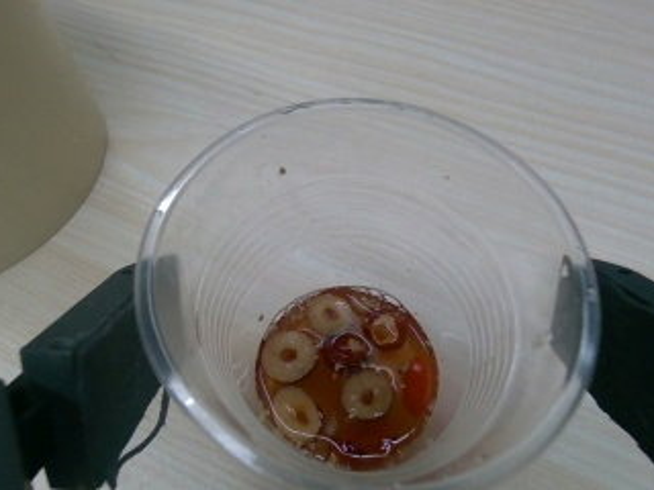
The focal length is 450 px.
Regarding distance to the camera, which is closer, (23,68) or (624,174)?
(23,68)

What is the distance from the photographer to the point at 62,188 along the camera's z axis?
0.175m

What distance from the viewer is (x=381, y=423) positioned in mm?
113

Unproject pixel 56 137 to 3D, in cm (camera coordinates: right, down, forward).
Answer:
(-10.1, -4.0, 16.4)

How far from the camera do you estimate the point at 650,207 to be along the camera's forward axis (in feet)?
0.616

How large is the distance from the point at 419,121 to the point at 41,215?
0.503 feet

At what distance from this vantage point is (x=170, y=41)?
0.788 ft

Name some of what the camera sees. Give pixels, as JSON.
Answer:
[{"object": "clear plastic cup", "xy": [368, 297]}]

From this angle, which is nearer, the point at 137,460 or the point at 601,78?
the point at 137,460

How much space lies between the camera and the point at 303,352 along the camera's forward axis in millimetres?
123

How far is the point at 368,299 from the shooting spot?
5.34 inches

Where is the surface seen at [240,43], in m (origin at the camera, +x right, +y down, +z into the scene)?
(-0.047, -0.109, 0.239)

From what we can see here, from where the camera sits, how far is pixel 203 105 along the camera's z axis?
216 mm

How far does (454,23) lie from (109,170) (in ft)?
0.653

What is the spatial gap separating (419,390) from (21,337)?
0.141 meters

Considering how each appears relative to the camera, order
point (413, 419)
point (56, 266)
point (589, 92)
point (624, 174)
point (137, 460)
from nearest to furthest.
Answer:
point (413, 419) < point (137, 460) < point (56, 266) < point (624, 174) < point (589, 92)

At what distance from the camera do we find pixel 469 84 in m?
0.224

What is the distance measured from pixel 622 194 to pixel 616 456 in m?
0.108
